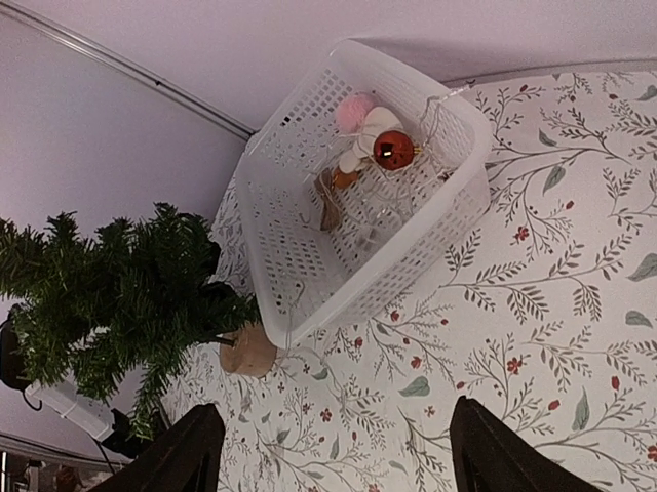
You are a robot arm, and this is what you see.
What is the depth gap between the gripper fingertips and the basket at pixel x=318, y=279, along the approach direction only in meters? Round it.
0.29
Want to know: the shiny copper-red bauble at pixel x=393, y=146 or the pink pompom, nearer the gripper tips?
shiny copper-red bauble
is the gripper right of the basket
yes
